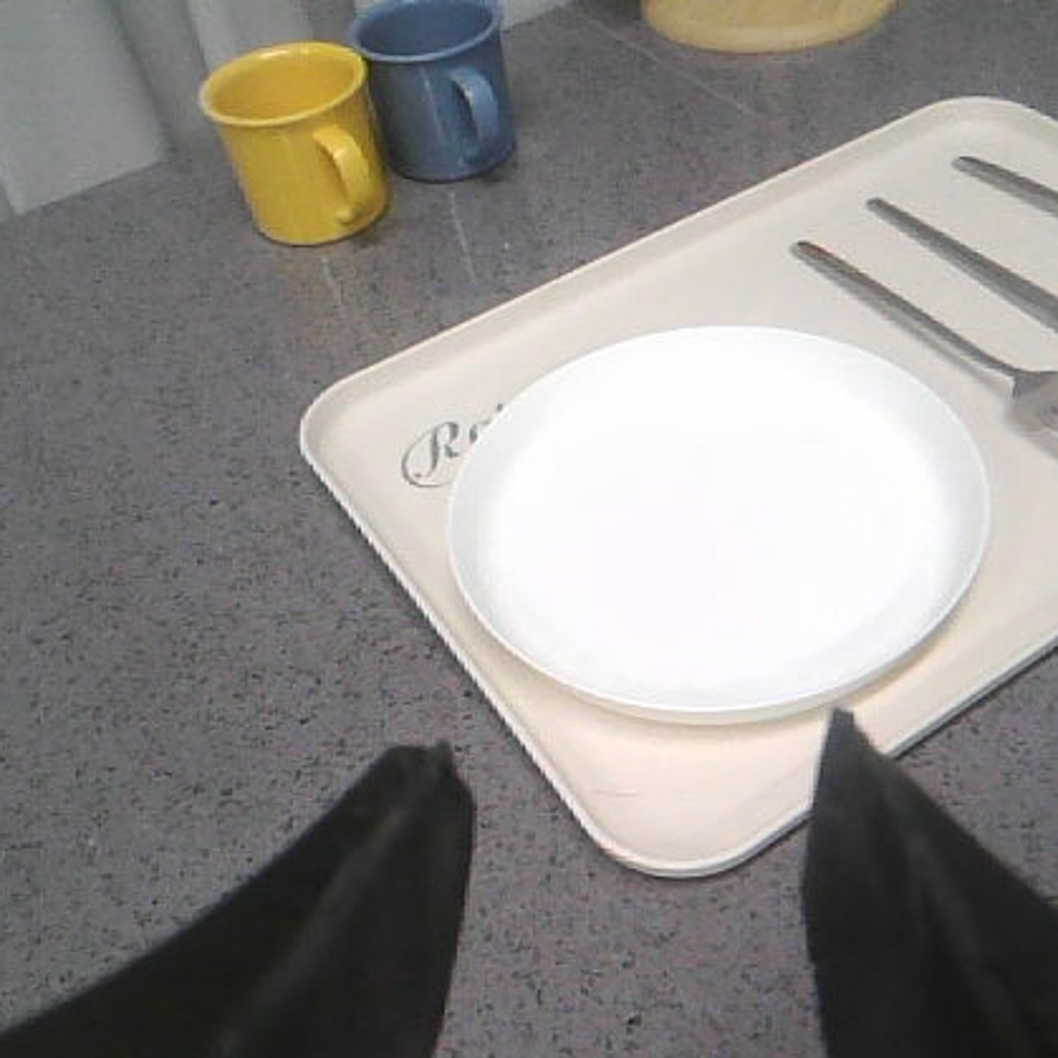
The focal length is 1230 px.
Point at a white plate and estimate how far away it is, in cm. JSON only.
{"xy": [713, 523], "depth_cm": 43.3}
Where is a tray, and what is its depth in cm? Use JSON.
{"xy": [672, 796], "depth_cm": 36.4}
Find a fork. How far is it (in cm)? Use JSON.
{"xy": [1054, 402], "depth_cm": 46.1}
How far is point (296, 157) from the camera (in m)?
0.558
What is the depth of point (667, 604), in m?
0.410
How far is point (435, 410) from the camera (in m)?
0.497
